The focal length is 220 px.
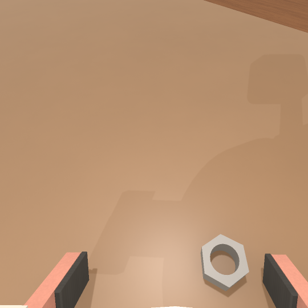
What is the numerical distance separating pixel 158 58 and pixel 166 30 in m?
0.076

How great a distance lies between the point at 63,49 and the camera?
0.277m

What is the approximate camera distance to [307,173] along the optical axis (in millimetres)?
128

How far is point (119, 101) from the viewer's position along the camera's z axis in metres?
0.196

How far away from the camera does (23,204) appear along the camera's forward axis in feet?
0.452

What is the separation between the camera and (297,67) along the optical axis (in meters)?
0.206

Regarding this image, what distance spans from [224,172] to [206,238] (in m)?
0.045

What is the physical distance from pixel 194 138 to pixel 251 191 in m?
0.055

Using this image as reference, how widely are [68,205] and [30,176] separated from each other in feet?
0.125

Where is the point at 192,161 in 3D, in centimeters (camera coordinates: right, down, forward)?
(2.6, 0.5, 14.4)

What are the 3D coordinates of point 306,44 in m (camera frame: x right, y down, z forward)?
(0.175, -0.126, 0.234)

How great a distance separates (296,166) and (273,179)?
0.020 metres

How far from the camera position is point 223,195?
0.126m

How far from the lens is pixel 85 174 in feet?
0.483

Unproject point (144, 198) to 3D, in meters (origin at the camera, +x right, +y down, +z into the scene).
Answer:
(-0.006, 0.027, 0.131)

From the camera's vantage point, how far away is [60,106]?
7.84 inches

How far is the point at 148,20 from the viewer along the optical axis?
1.045 feet
